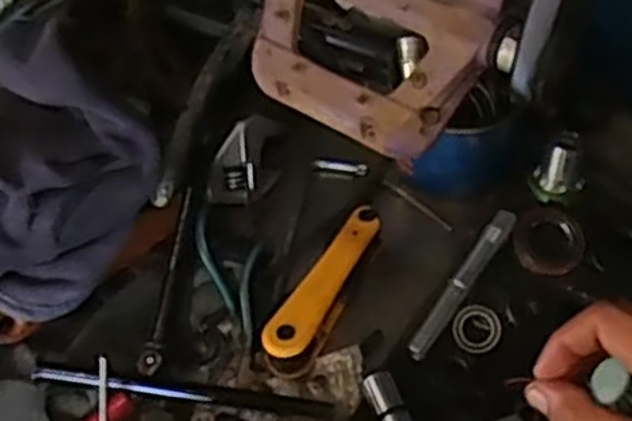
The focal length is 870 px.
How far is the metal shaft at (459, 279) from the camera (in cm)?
61.6
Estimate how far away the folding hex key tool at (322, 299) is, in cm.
59.5
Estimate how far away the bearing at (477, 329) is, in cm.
60.0
